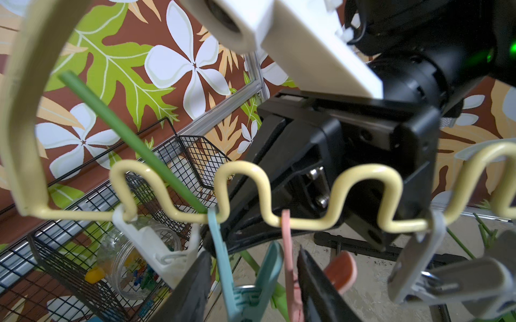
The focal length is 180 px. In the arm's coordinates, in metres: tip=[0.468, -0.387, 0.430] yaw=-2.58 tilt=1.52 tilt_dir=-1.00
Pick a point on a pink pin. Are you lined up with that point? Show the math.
Pink pin: pixel (287, 251)
Spot straight below the gripper: (260, 268)
Error right in the image ≈ 0.018 m
Error up in the image ≈ -0.005 m (measured in the arm's xy plane; from this camera angle, the point appears above the landing spot)
Image right, in the arm's axes = (cos(yaw), sin(yaw)) = (cos(-2.58), sin(-2.58)) = (-0.846, -0.533)
Image up, in the arm's axes = (-sin(yaw), cos(yaw)) = (0.533, -0.846)
Move = error right × image right + error up × image up = 0.018 × (-0.846, -0.533) + (-0.005) × (0.533, -0.846) = (-0.018, -0.005) m
Target = tip + move = (0.468, -0.387) + (-0.018, -0.005) = (0.450, -0.392) m
Length of the move = √((-0.018)² + (-0.005)²) = 0.019 m
Lined up (within 0.02 m)? 0.019 < 0.02, so yes
